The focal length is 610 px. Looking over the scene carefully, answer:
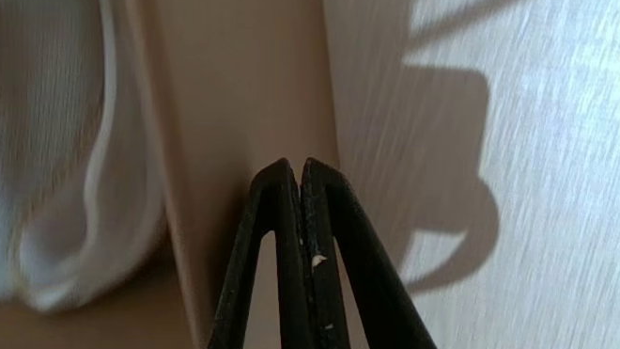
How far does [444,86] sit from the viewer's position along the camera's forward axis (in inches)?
8.30

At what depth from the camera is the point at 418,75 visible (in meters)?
0.211

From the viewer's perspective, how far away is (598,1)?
194 millimetres

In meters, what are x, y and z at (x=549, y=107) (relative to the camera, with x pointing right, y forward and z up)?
(0.077, 0.207, 0.021)

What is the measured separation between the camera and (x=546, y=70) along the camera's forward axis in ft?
0.667

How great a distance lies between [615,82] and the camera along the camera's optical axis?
0.659 feet

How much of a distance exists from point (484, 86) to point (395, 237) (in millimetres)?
63

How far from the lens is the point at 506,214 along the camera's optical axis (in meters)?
0.222

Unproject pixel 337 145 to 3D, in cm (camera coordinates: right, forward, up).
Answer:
(0.9, 21.5, 1.0)

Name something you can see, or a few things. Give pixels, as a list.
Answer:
- box wall (226, 46)

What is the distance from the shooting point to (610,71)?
200 millimetres

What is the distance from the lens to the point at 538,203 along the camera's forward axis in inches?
8.60
